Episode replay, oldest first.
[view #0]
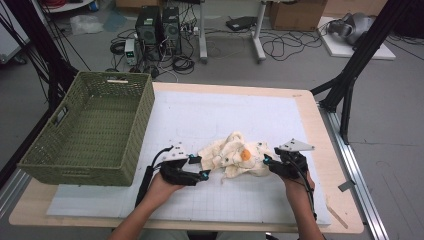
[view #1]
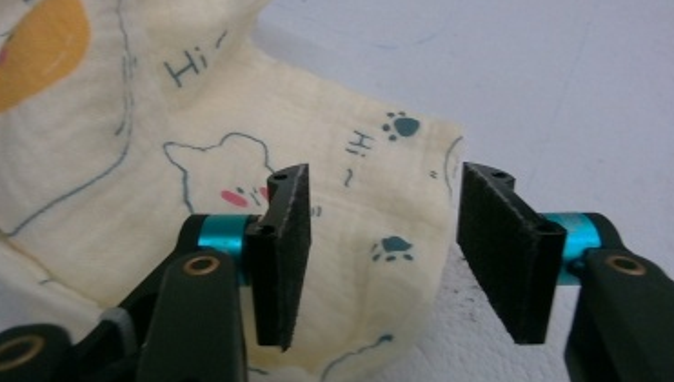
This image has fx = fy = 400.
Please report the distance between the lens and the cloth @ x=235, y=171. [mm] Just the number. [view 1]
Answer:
152
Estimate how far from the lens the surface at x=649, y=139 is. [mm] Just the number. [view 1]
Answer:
181
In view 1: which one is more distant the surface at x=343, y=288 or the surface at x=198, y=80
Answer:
surface at x=198, y=80
